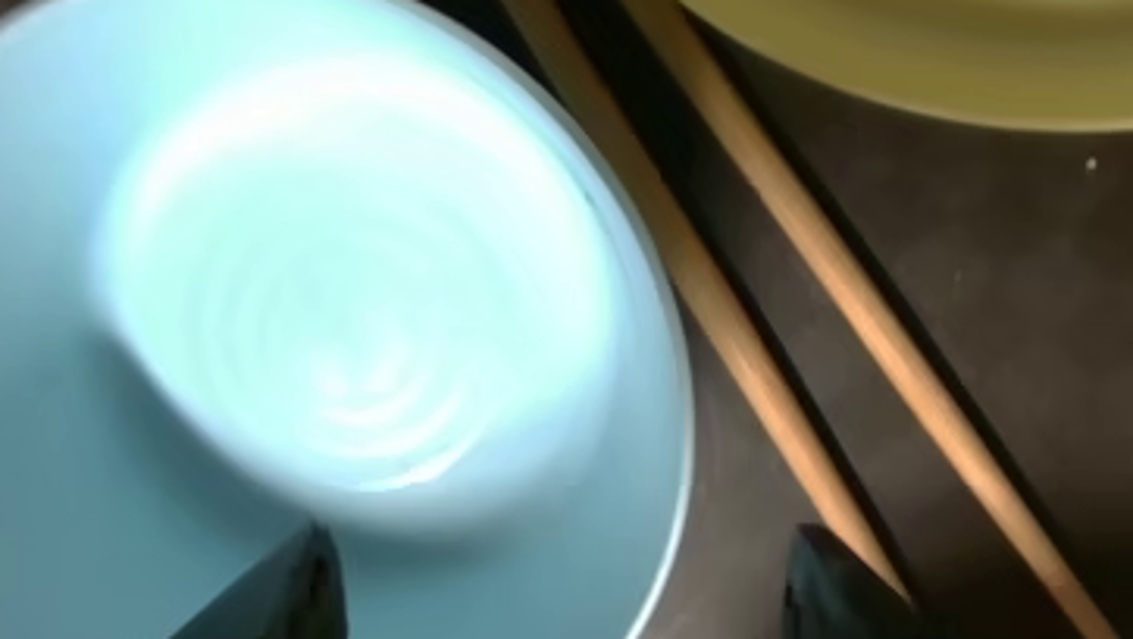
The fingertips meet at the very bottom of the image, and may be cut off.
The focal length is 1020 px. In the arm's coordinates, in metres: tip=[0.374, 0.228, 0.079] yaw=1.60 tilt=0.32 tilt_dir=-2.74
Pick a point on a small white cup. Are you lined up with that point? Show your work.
Small white cup: at (355, 280)
Where the gripper would land: (604, 401)
Error right in the picture ≈ -0.045 m
Error up in the picture ≈ 0.017 m
Picture right, in the arm's axes = (cos(yaw), sin(yaw)) = (cos(1.60), sin(1.60)) = (-0.029, 1.000)
Picture up, in the arm's axes = (-sin(yaw), cos(yaw)) = (-1.000, -0.029)
Move = error right × picture right + error up × picture up = -0.045 × (-0.029, 1.000) + 0.017 × (-1.000, -0.029) = (-0.016, -0.045) m
Target = tip + move = (0.374, 0.228) + (-0.016, -0.045) = (0.358, 0.183) m
Length of the move = √((-0.016)² + (-0.045)²) = 0.048 m
Lined up (within 0.02 m)? 0.048 ≥ 0.02, so no
